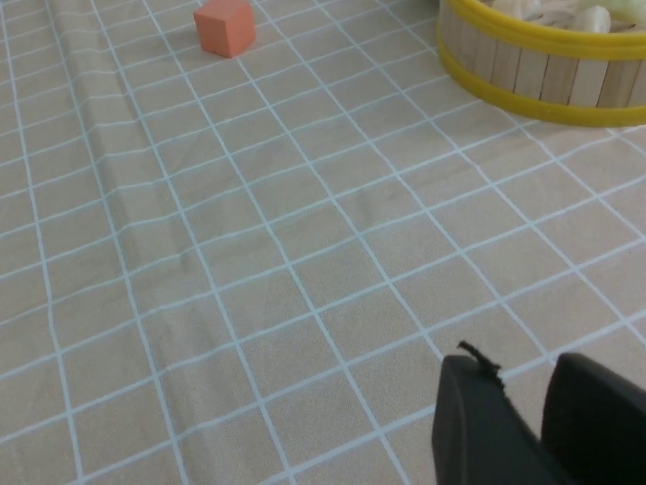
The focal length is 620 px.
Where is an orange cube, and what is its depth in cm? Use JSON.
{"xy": [224, 17], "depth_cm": 52.2}
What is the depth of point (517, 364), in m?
0.32
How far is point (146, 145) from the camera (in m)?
0.48
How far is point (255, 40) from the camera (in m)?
0.56
